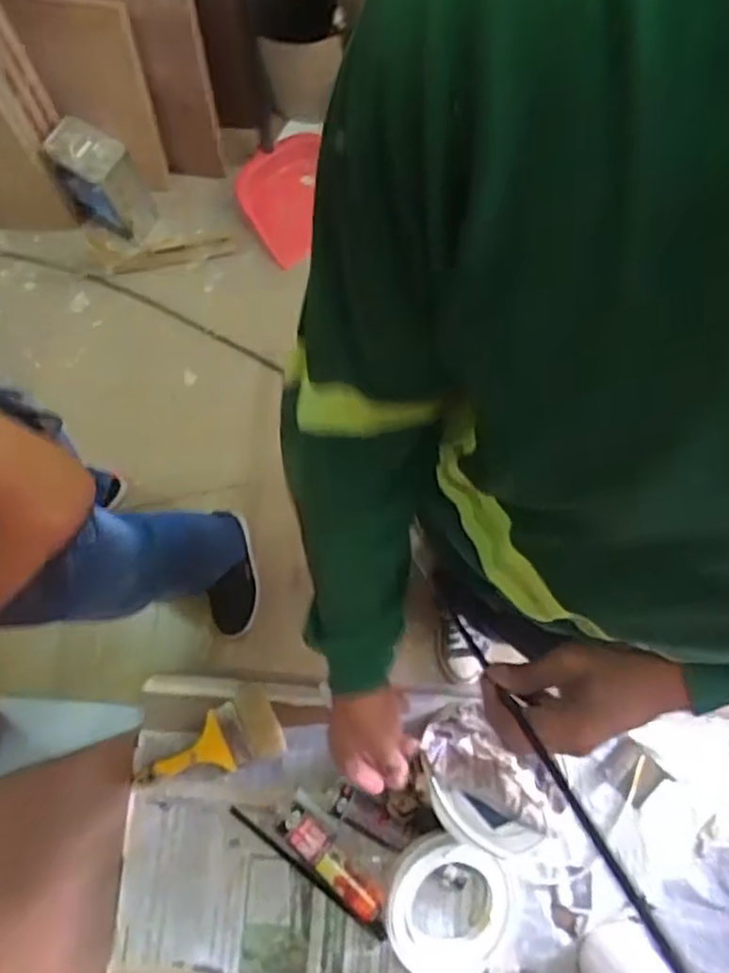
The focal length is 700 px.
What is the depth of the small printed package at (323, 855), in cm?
99.4
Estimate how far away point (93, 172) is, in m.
1.446
